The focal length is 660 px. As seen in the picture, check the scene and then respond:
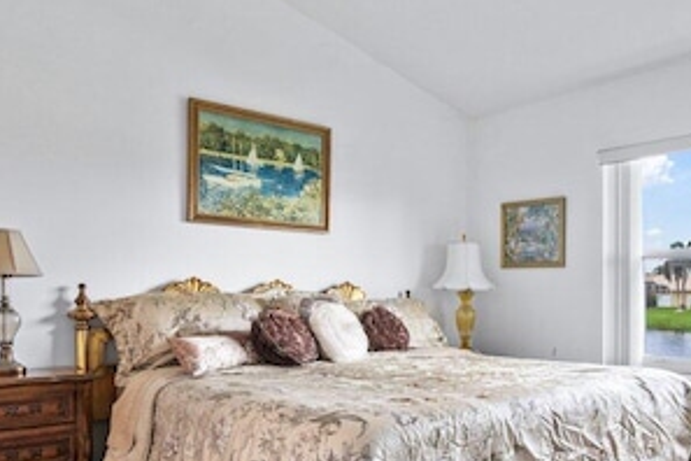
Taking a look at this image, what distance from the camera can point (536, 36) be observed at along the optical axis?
12.8 feet

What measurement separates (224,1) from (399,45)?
3.49ft

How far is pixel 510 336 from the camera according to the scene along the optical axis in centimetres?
471

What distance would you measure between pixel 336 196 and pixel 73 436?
2.12m

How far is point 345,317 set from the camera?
11.9 feet

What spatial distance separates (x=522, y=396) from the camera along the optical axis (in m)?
2.23

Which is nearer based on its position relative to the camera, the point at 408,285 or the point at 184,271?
the point at 184,271

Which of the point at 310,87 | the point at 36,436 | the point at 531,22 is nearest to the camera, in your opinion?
the point at 36,436

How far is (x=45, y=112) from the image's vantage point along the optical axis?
376 centimetres

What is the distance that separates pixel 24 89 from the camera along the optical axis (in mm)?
3724

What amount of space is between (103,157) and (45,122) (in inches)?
11.2

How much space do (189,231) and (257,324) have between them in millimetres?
940

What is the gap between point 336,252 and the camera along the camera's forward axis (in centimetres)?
456

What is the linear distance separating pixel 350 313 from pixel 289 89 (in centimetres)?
155

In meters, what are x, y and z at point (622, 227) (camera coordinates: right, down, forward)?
(1.79, -0.03, 4.05)

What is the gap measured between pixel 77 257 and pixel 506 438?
2.54m

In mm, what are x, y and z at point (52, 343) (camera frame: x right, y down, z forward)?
(-1391, 586, 3681)

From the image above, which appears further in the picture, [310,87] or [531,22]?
[310,87]

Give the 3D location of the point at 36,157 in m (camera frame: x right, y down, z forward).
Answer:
(-1.42, -0.32, 3.72)

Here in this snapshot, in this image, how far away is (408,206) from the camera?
4.91 m

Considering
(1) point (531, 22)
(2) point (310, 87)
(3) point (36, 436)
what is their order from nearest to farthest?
(3) point (36, 436) → (1) point (531, 22) → (2) point (310, 87)

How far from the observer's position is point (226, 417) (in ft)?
7.97

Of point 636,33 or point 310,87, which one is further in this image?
point 310,87
